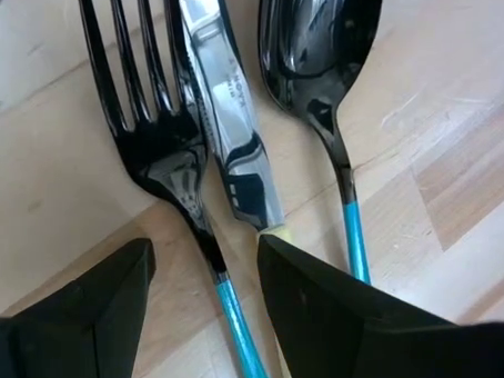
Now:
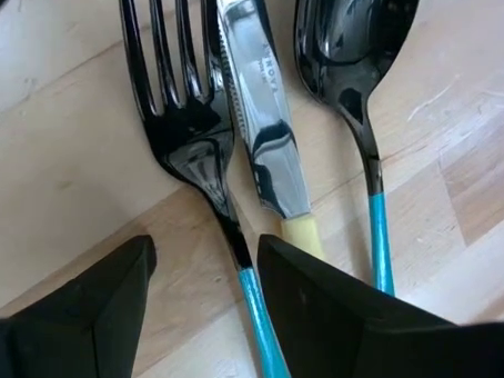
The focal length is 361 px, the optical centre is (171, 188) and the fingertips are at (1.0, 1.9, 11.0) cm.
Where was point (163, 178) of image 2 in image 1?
[137, 197]
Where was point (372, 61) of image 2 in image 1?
[337, 72]
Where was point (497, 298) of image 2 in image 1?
[477, 301]
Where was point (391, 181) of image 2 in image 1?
[364, 189]
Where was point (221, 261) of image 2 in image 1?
[198, 276]
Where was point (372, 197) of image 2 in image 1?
[346, 206]
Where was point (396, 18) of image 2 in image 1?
[358, 32]
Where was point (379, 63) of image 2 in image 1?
[343, 74]
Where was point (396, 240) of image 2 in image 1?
[373, 248]
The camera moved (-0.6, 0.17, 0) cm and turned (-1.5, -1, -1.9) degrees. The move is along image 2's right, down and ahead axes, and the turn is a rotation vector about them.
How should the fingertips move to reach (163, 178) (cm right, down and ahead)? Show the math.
Match in image 1: (137, 197)
Lens distortion: small
With the camera's turn undone = (137, 197) rotated by (1.5, 1, 1.9) degrees = (143, 187)
Disparity in x = 143 - 163 = -20 px
Pixels from centre = 143 - 171 = -28 px
Depth = (focal length · move right - pixels from centre · move ahead) / disparity = (361 · (-0.6) - (-28) · 0) / (-20) = (-216.6 - 0) / (-20) = -216.6 / (-20) = 10.8 cm
Right of the camera = (x - centre x) · depth / focal length = (163 - 171) · 10.8 / 361 = -0.2 cm
Down from the camera = (y - centre y) · depth / focal length = (178 - 188) · 10.8 / 361 = -0.3 cm
From the fingertips = (right, down, depth) - fingertips = (-0.2, -0.3, 10.8) - (1.0, 1.9, 11.0) = (-1.2, -2.2, -0.2) cm
Between the fingers? no
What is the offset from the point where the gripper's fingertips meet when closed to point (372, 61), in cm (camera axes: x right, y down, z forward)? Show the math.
Match in image 1: (337, 72)
Lens distortion: small
With the camera's turn undone = (337, 72) rotated by (1.5, 1, 1.9) degrees = (350, 66)
Disparity in x = 350 - 372 = -22 px
Pixels from centre = 350 - 171 = 179 px
Depth = (focal length · move right - pixels from centre · move ahead) / disparity = (361 · (-0.6) - 179 · 0) / (-22) = (-216.6 - 0) / (-22) = -216.6 / (-22) = 9.8 cm
Right of the camera = (x - centre x) · depth / focal length = (372 - 171) · 9.8 / 361 = 5.5 cm
Down from the camera = (y - centre y) · depth / focal length = (61 - 188) · 9.8 / 361 = -3.4 cm
From the fingertips = (right, down, depth) - fingertips = (5.5, -3.4, 9.8) - (1.0, 1.9, 11.0) = (4.5, -5.3, -1.2) cm
Between the fingers? no
